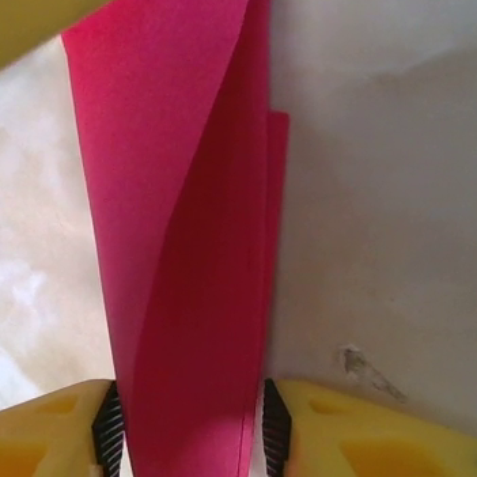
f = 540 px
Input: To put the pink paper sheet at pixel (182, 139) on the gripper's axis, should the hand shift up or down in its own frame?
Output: Up.
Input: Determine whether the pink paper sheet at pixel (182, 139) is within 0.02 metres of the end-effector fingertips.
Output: No.
